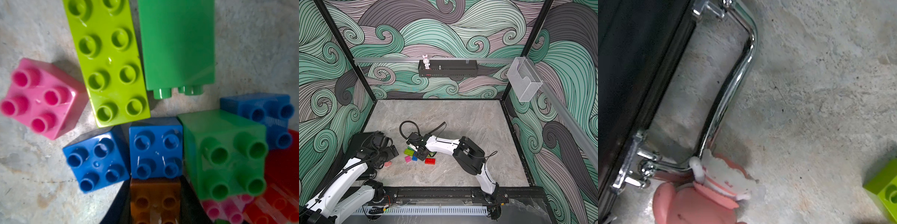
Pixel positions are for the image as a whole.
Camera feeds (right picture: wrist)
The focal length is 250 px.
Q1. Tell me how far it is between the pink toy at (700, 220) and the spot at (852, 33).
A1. 15.0cm.

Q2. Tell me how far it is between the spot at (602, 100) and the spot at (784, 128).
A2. 10.6cm.

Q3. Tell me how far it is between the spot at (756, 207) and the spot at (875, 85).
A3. 11.8cm.

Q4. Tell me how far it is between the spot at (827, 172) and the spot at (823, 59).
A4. 7.4cm.

